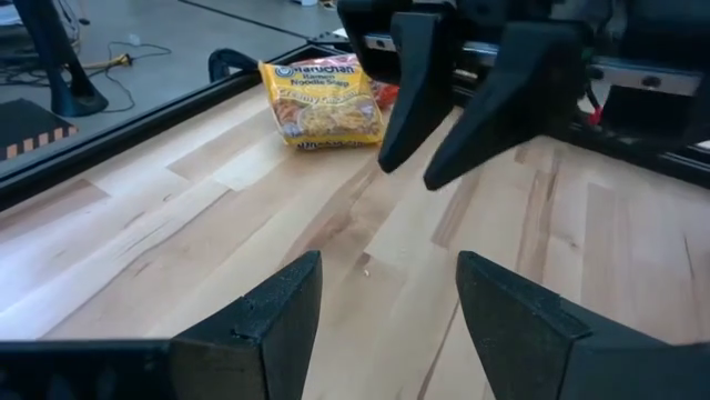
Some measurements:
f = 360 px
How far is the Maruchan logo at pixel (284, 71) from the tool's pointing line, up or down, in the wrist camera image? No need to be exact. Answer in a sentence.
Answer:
In the tool frame, the up-or-down offset from the tool line to the Maruchan logo at pixel (284, 71) is 6 cm up.
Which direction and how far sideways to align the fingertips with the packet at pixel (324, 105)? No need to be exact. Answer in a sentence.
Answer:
I need to move sideways to line up with the packet at pixel (324, 105), and the move is 5 cm to the left.
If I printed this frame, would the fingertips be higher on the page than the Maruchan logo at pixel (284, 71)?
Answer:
No.
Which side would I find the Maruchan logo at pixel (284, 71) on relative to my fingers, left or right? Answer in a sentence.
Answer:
Compared with the jaws, the Maruchan logo at pixel (284, 71) is off to the left.
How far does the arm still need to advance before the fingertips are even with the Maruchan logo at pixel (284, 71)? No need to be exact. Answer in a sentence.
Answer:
The remaining forward travel before the fingers are even with the Maruchan logo at pixel (284, 71) is 34 cm.
